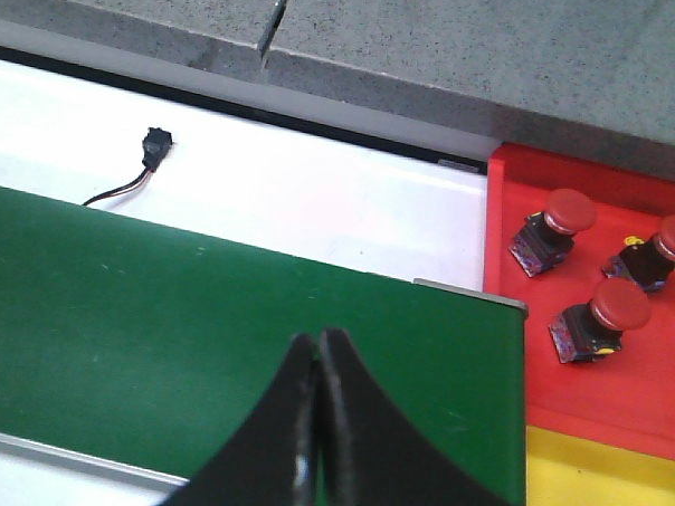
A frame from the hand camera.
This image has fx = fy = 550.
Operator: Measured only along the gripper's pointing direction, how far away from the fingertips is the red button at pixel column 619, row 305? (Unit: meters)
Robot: Something like 0.223 meters.
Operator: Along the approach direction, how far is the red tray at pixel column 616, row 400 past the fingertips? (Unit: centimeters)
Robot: 23.4 centimeters in the pointing direction.
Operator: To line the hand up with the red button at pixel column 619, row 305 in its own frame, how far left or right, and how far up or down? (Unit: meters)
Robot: Move 0.201 meters to the right and 0.107 meters down.
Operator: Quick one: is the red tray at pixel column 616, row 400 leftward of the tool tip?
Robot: no
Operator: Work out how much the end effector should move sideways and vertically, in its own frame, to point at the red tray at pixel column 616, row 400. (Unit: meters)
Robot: The alignment correction needed for the red tray at pixel column 616, row 400 in the gripper frame is 0.220 meters to the right and 0.192 meters down.
